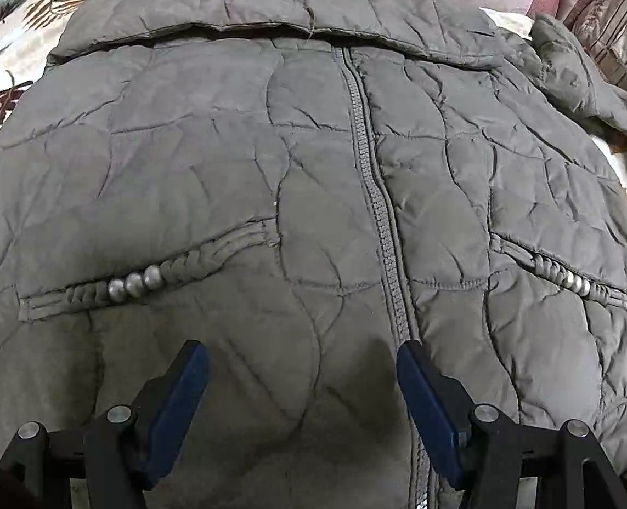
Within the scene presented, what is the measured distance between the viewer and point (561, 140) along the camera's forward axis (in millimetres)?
241

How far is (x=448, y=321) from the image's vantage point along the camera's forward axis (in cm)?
15.1

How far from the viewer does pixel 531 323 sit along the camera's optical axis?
6.05 inches

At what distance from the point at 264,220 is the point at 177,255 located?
0.139 ft

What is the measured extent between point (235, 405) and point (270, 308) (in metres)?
0.041

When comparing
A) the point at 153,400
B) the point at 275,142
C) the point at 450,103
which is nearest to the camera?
the point at 153,400

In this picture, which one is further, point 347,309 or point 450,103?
point 450,103

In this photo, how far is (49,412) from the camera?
0.105m

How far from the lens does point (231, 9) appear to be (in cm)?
20.2

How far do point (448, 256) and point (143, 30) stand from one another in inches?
10.48

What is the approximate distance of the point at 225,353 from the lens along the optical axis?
12.7 cm

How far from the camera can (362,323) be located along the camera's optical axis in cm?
14.0

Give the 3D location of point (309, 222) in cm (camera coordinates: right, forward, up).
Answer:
(-0.2, 15.7, 1.5)

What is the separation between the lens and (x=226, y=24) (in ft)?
0.681

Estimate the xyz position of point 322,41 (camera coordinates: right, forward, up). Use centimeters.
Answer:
(0.9, 24.4, 17.9)

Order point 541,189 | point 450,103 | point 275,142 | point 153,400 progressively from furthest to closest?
point 450,103 > point 541,189 > point 275,142 > point 153,400

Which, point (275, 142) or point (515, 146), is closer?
point (275, 142)

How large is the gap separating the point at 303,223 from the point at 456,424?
0.110 metres

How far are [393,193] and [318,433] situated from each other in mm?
127

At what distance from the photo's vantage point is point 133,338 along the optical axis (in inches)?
5.06

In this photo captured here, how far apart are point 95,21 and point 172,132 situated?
15.8cm

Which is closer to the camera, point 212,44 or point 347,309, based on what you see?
point 347,309

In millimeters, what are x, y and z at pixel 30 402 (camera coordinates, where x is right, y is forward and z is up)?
(-131, 104, -69)
